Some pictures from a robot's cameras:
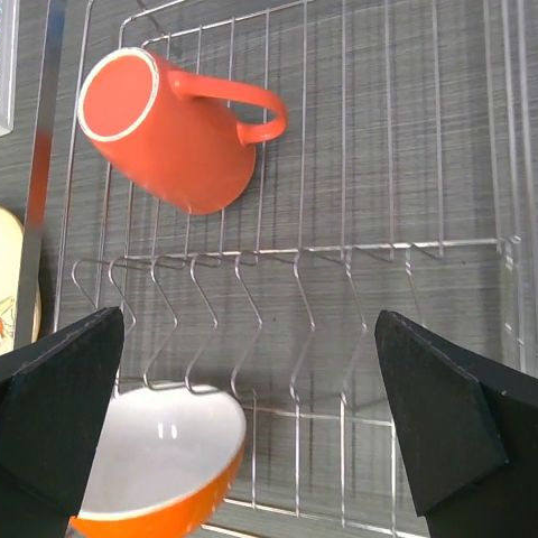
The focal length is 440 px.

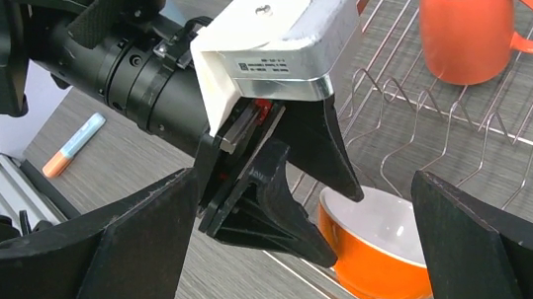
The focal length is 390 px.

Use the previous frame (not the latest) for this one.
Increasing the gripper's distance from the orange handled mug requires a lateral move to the right.
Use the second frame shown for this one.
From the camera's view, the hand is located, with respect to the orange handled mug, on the left.
